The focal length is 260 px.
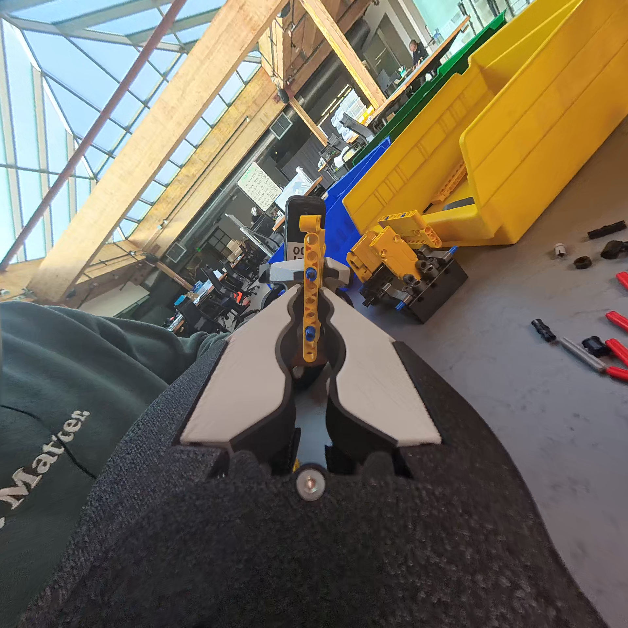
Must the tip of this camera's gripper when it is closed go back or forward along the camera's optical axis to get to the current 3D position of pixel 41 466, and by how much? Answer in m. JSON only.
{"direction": "forward", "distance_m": 0.045}

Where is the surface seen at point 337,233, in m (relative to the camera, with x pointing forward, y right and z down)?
(0.401, 0.035, -0.123)

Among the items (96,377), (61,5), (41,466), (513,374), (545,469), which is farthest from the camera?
(61,5)

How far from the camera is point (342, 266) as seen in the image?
207 mm

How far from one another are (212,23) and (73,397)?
5603 mm

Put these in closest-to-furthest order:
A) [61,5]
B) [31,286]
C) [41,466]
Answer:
[41,466], [61,5], [31,286]

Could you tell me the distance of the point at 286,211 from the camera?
291 mm

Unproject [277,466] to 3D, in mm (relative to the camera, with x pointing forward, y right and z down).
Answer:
(212, -29, 122)

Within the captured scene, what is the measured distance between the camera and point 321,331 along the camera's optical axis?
17.7cm

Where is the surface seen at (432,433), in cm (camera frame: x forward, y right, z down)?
(6.5, 2.9, 2.9)

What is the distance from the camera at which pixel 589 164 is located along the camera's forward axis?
217mm

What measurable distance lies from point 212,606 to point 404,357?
7.3 cm

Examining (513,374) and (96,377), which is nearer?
(513,374)

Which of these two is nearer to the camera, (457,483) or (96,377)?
(457,483)

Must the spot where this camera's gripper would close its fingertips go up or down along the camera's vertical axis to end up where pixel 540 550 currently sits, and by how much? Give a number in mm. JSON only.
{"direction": "down", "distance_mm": 56}

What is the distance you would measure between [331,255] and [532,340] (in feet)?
0.926

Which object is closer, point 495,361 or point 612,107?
point 495,361

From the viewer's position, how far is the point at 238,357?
0.087m

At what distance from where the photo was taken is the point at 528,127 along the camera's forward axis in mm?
187

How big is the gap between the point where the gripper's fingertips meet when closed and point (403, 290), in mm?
116

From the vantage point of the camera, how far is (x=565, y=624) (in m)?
0.038

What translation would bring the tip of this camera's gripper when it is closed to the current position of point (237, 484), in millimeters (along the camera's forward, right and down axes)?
(-101, -15, 48)

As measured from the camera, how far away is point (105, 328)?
355 millimetres

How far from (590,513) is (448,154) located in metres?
0.430

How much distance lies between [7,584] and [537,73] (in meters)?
0.461

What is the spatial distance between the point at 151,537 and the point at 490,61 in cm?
56.3

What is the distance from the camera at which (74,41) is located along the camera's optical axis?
159.67 inches
